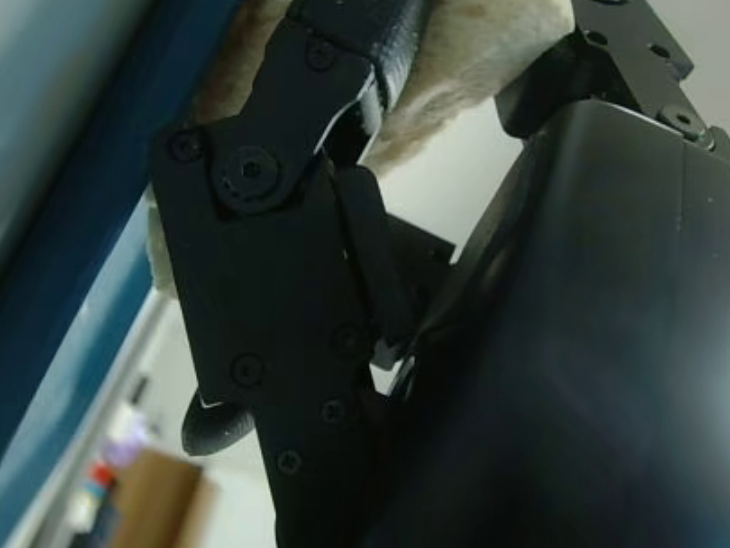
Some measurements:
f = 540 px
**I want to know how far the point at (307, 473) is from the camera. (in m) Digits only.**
0.079

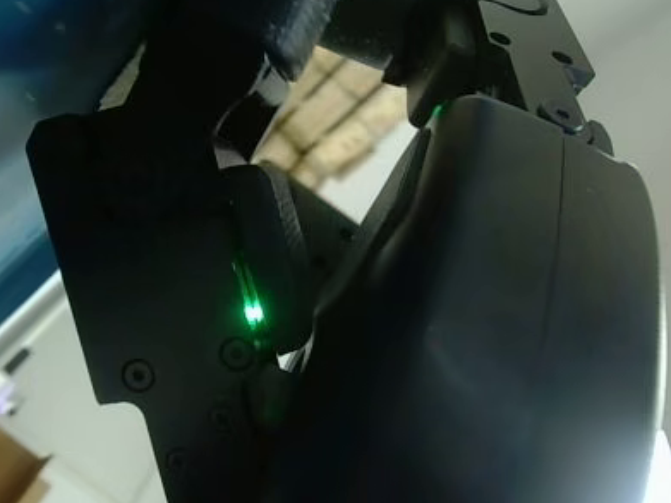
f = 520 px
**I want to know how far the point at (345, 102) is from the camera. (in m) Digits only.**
3.611

